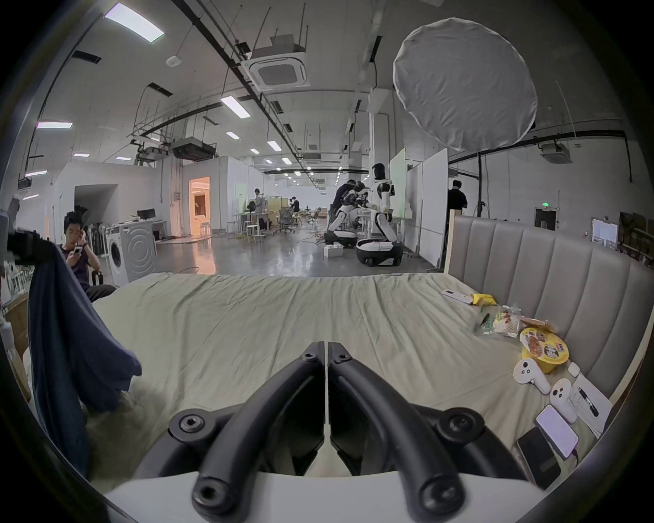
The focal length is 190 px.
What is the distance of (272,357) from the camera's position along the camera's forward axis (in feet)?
1.389

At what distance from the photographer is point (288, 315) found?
24.53 inches

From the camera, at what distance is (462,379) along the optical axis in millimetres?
318

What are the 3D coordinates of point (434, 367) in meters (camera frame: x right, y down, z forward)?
(0.256, 0.254, 0.372)

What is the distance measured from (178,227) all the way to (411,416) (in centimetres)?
819.8

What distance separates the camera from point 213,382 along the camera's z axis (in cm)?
31.9

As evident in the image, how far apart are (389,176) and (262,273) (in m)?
4.516

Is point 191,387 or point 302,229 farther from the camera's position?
point 302,229

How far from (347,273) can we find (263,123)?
6.561 meters

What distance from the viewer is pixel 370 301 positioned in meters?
0.731

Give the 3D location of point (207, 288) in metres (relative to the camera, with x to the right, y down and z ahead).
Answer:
(-0.571, 0.129, 0.801)

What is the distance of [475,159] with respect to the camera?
5.848m

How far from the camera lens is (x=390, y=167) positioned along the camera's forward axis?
4100 mm

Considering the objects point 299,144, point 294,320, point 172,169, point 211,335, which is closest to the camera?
point 211,335

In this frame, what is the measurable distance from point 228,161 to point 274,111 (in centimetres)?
243.6

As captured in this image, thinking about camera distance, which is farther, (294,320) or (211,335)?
(294,320)

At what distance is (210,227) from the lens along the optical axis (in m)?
6.065
